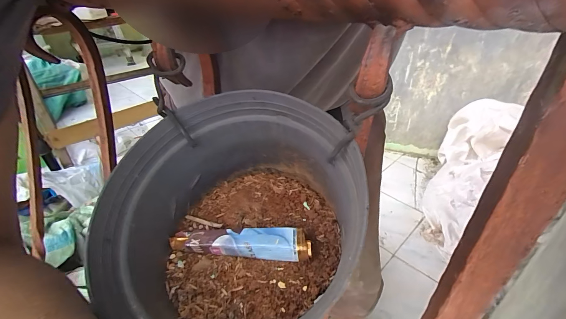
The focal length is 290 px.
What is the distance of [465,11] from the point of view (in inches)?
5.19

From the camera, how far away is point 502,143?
106.2 cm

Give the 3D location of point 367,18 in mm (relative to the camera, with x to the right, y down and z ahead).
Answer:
(45, -75, 154)

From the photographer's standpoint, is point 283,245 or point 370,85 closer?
point 370,85

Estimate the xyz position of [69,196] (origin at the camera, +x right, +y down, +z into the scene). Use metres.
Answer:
(-0.634, 0.111, 0.855)

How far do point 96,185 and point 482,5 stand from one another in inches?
41.83

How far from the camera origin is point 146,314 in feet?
0.493

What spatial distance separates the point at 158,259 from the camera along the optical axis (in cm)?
19.1

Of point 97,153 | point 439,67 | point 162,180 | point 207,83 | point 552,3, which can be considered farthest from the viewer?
point 97,153

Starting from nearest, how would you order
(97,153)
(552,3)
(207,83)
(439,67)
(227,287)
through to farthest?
(552,3)
(227,287)
(207,83)
(439,67)
(97,153)

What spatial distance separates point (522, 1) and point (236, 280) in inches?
8.00

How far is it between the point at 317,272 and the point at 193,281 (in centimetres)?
7.9

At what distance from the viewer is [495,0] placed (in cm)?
12.4

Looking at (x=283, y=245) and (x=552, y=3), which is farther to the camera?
(x=283, y=245)

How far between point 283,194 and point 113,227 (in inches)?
4.70

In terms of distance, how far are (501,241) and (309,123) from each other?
14.8 cm

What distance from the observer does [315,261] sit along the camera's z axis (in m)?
0.190

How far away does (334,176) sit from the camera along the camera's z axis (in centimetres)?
18.5

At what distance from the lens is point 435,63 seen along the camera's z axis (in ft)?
4.677

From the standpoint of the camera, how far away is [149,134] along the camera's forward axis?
18.6 centimetres

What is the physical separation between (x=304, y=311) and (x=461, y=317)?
0.158 m

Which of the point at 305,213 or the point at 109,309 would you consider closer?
the point at 109,309

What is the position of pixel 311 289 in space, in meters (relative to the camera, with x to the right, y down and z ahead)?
(0.017, 0.079, 0.175)
